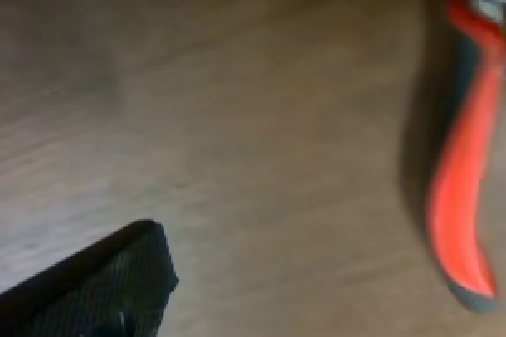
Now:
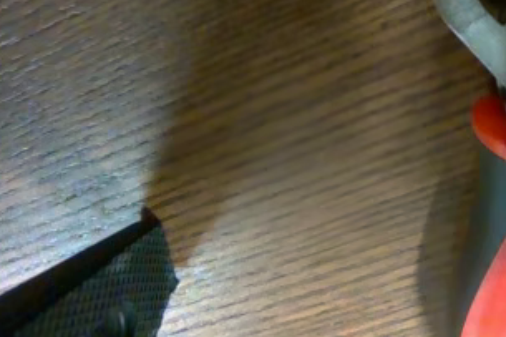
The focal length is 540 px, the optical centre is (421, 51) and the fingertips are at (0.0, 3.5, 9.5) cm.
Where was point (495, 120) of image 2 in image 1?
[461, 8]
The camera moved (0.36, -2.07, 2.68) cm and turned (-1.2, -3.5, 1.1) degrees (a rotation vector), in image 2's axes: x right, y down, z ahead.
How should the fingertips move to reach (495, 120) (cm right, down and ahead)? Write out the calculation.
Same point in image 1: (461, 8)
Lens distortion: small
Without the rotation = (461, 8) rotated by (1.2, 3.5, -1.1) degrees = (494, -5)
Parallax in y = -5 - 120 = -125 px
Pixels from centre = -5 - 51 = -56 px
Depth = (focal length * move down - pixels from centre * move ahead) / parallax = (540 * (-2.07) - (-56) * 2.68) / (-125) = (-1117.8 - (-150.08)) / (-125) = -967.72 / (-125) = 7.7 cm
Right of the camera = (x - centre x) * depth / focal length = (495 - 421) * 7.7 / 540 = 1.1 cm
Down from the camera = (y - centre y) * depth / focal length = (120 - 51) * 7.7 / 540 = 1.0 cm
From the fingertips = (right, down, depth) - fingertips = (1.1, 1.0, 7.7) - (0.0, 3.5, 9.5) = (1.1, -2.5, -1.8) cm
Between the fingers? no
